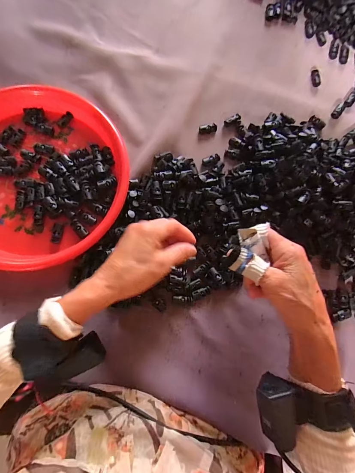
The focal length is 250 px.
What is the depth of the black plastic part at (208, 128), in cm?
39.2
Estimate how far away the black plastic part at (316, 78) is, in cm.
42.6
